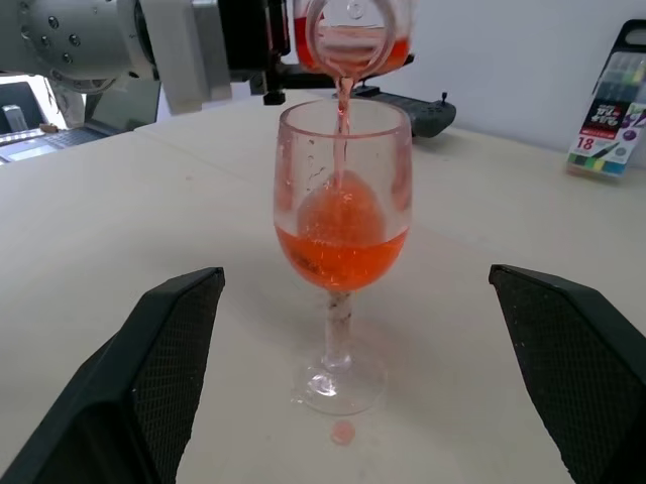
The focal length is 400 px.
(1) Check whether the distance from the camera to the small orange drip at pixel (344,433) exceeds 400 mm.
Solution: Nope
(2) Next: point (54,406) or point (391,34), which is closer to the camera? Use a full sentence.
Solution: Of point (54,406) and point (391,34), the shallower in depth is point (54,406).
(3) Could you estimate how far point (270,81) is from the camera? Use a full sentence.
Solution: Along the camera's viewing axis, point (270,81) is 205 mm out.
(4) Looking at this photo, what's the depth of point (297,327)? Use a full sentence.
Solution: From the viewpoint of this photo, point (297,327) is 304 mm away.
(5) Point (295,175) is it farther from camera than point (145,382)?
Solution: Yep
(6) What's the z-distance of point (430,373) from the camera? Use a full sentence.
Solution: From the lens, point (430,373) is about 266 mm away.
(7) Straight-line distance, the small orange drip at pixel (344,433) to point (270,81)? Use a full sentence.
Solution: The vector from the small orange drip at pixel (344,433) to point (270,81) has a length of 201 mm.
